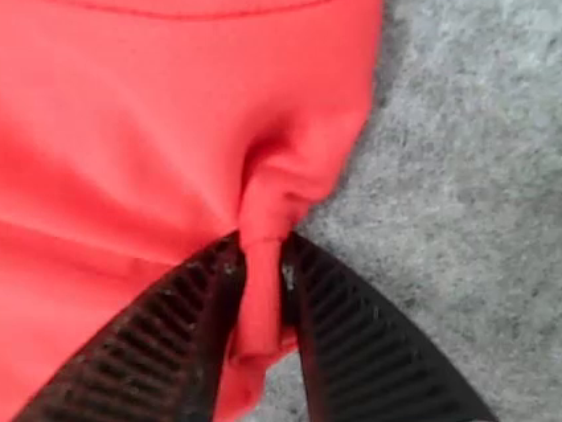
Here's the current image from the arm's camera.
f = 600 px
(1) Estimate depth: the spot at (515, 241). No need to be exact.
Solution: around 12 cm
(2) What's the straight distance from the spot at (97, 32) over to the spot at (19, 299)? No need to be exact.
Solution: around 6 cm
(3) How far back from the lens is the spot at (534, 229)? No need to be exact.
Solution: around 12 cm
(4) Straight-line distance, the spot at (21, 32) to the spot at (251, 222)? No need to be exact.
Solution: around 6 cm
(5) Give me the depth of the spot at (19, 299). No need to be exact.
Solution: around 13 cm
